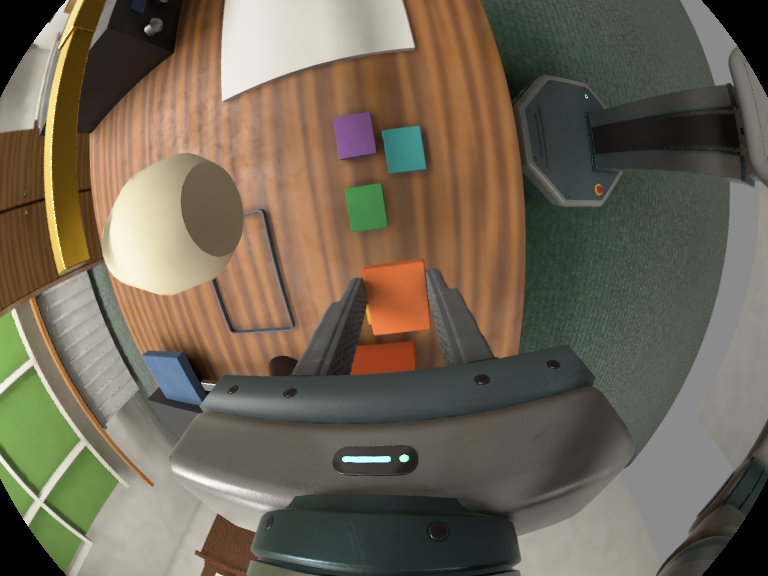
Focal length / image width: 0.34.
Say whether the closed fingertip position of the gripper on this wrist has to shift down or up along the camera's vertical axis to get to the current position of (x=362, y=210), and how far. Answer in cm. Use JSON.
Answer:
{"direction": "up", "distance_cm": 10.1}

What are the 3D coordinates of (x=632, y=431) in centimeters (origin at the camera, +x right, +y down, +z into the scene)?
(299.5, 172.9, 171.5)

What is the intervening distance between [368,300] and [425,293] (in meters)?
0.046

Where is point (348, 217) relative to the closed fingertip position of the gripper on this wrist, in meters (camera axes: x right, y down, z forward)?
(-0.058, -0.096, 0.135)

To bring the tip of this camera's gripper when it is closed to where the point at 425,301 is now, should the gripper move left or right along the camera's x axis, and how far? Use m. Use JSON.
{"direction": "right", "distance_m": 0.024}

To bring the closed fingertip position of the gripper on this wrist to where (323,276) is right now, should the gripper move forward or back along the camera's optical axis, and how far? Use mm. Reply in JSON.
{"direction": "forward", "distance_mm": 168}

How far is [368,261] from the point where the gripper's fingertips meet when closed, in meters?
0.163

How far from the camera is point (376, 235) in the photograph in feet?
1.148

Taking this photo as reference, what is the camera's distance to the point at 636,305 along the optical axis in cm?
117.5

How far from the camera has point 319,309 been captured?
1.299ft

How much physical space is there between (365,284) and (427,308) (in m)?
0.054

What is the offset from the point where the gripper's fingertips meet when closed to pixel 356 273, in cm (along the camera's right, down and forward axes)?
(-4.9, -2.0, 16.3)

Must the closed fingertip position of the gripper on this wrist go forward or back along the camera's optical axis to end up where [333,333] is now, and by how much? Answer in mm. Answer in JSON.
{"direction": "back", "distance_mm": 82}

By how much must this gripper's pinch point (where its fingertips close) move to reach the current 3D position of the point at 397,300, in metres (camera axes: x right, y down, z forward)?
(0.001, 0.011, 0.000)

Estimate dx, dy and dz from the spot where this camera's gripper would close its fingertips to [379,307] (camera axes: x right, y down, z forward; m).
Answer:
(-0.013, 0.017, 0.003)

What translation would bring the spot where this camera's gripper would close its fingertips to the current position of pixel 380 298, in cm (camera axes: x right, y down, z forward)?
(-1.2, 0.9, 0.0)

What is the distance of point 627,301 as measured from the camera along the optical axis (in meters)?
1.171

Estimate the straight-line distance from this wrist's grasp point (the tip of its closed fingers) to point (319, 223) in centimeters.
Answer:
19.4

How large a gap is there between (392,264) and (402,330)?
58mm

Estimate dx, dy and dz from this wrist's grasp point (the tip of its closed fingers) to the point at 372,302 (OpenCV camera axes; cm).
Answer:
(-1.9, 1.2, 0.1)
